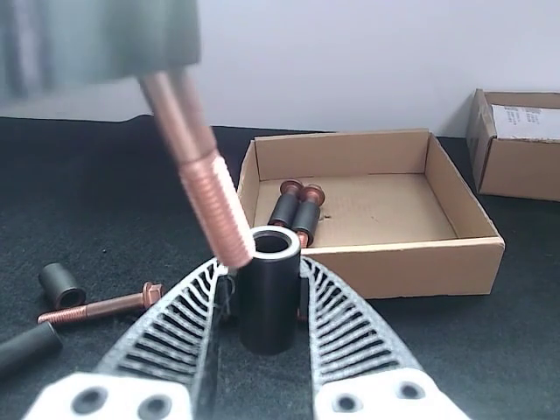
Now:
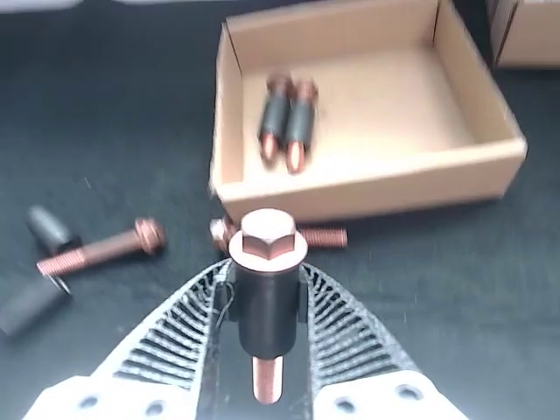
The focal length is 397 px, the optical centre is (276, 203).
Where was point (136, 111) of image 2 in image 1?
[162, 199]
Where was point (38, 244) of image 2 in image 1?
[43, 296]
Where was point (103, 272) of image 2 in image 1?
[99, 330]
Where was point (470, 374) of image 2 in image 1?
out of view
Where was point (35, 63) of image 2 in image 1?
[82, 157]
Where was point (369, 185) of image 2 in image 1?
[365, 263]
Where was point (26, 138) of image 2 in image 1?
[58, 211]
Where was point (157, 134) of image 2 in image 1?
[176, 218]
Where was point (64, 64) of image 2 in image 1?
[107, 160]
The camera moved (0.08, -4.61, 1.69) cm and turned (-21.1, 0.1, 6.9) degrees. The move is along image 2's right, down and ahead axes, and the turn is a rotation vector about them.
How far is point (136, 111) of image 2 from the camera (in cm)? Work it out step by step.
Match in image 1: (162, 199)
Lens distortion: small
Without the rotation = (162, 199) rotated by (21.1, -0.1, -6.9) degrees = (144, 61)
Parallax in y = 61 - 111 = -50 px
Pixels from centre = 61 - 203 = -142 px
Depth = (focal length · move down - pixels from centre · move ahead) / parallax = (397 · (-4.61) - (-142) · 1.69) / (-50) = (-1830.17 - (-239.98)) / (-50) = -1590.19 / (-50) = 31.8 cm
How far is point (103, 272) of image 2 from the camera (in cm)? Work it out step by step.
Match in image 1: (99, 330)
Lens distortion: small
Without the rotation = (99, 330) rotated by (21.1, -0.1, -6.9) degrees = (115, 199)
Parallax in y = 199 - 272 = -73 px
Pixels from centre = 199 - 203 = -4 px
Depth = (focal length · move down - pixels from centre · move ahead) / parallax = (397 · (-4.61) - (-4) · 1.69) / (-73) = (-1830.17 - (-6.76)) / (-73) = -1823.41 / (-73) = 25.0 cm
